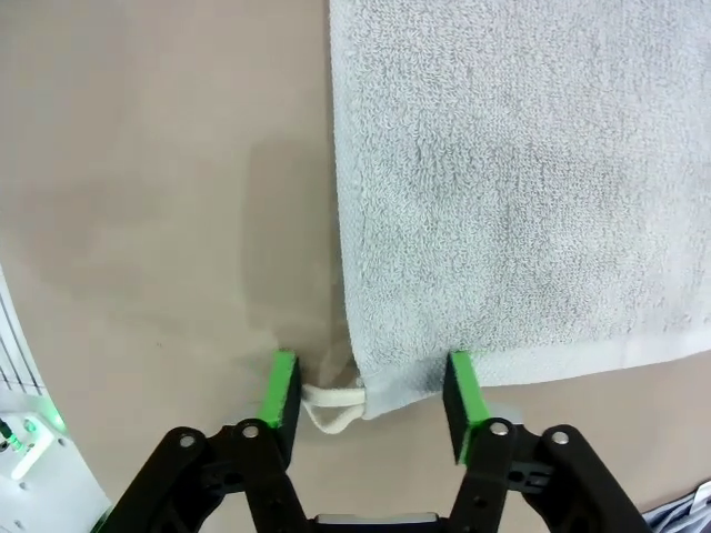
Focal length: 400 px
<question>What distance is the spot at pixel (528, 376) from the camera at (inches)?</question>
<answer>About 6.3 inches from the camera.</answer>
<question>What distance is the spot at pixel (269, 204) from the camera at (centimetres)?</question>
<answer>Close to 13.0 centimetres.</answer>
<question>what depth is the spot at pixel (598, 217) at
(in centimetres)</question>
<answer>Somewhere near 13.2 centimetres.</answer>
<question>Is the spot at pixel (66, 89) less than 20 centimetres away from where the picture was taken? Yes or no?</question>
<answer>yes</answer>
